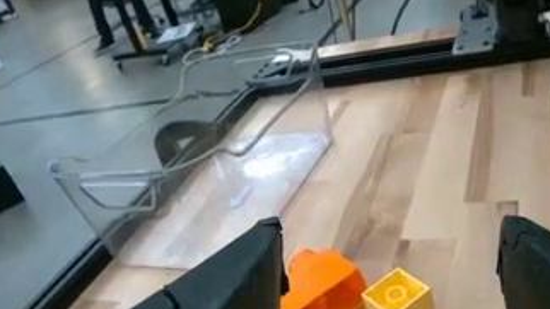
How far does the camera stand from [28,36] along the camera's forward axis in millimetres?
6296

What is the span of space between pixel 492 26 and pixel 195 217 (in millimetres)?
452

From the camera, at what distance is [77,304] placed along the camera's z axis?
0.49 m

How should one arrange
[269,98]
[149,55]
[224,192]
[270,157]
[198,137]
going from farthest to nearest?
[149,55]
[269,98]
[198,137]
[270,157]
[224,192]

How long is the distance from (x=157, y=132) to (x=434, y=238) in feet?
1.26

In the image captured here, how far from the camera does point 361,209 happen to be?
477 mm

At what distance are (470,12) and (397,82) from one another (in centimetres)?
18.1

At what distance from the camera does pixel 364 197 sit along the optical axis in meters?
0.49

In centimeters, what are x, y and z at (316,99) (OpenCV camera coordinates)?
(4.5, -5.7, 57.2)

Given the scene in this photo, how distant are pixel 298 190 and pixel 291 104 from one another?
83mm

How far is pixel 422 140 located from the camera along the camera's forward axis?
0.55 meters

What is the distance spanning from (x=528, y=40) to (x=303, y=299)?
1.498ft

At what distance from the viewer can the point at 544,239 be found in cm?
8.8

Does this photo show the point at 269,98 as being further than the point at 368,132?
Yes

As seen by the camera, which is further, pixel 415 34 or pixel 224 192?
pixel 415 34

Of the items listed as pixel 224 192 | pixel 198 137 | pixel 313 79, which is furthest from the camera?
pixel 198 137

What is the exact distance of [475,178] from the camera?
460mm

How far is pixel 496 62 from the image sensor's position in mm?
647

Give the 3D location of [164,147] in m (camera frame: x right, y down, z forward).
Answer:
(-0.128, -0.008, 0.680)

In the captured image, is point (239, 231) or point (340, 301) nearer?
point (340, 301)

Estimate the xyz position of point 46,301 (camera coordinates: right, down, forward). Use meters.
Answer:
(-0.184, 0.120, 0.479)

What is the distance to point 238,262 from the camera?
86mm

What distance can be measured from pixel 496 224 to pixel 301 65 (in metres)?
0.45
